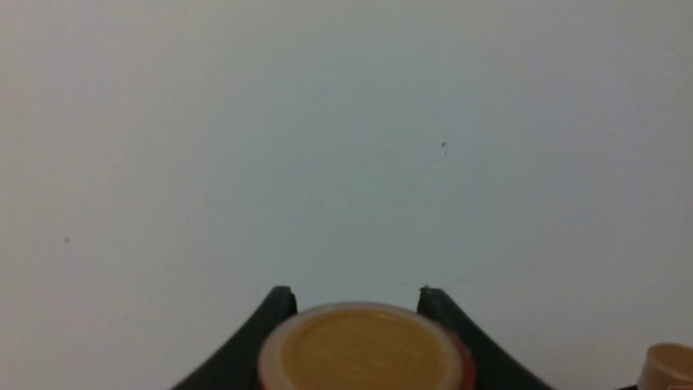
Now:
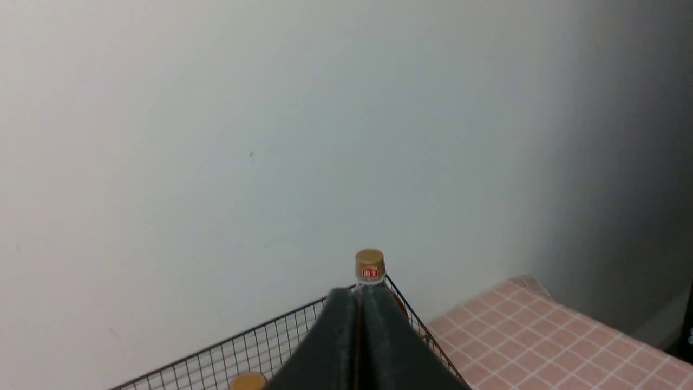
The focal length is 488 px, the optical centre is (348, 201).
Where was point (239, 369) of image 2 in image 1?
out of view
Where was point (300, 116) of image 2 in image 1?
[513, 84]
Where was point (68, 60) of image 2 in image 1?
out of view
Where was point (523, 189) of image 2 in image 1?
out of view
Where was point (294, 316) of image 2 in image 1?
out of view
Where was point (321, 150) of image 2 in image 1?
[536, 149]
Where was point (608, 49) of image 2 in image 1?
out of view
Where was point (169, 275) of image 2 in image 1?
hidden
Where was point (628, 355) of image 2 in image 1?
out of view
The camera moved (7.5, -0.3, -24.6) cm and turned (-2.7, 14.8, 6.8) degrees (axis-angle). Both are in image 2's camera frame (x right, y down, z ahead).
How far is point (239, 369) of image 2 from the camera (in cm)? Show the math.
Match in image 1: out of view, so can't triangulate
Depth by eye ≈ 68.1 cm
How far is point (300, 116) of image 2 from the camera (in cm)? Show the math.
Match in image 1: (513, 84)
Lens distortion: small
Without the rotation = (513, 84) rotated by (2.7, -14.8, -6.8) degrees = (367, 55)
Disparity in x = 367 − 300 = 67 px
Pixels from centre = 367 − 348 = 19 px
Depth = (focal length × move right − pixels from centre × move ahead) ÷ disparity = (488 × 7.5 − 19 × (-24.6)) ÷ 67 = (3660 − (-467.4)) ÷ 67 = 4127.4 ÷ 67 = 61.6 cm
